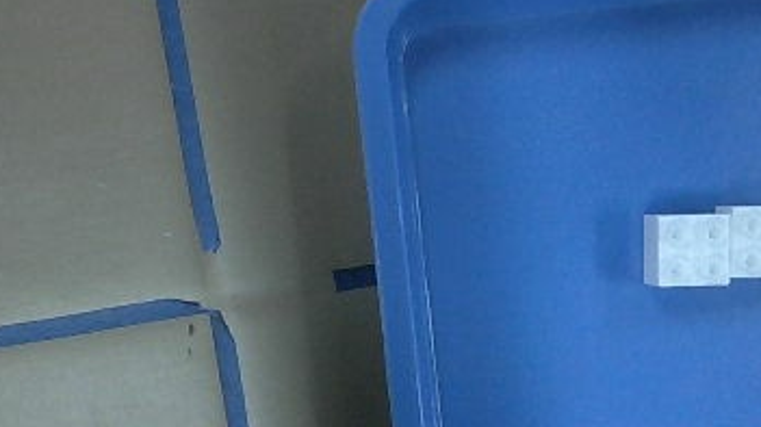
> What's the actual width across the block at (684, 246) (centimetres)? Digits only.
3.6
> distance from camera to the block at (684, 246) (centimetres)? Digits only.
44.9
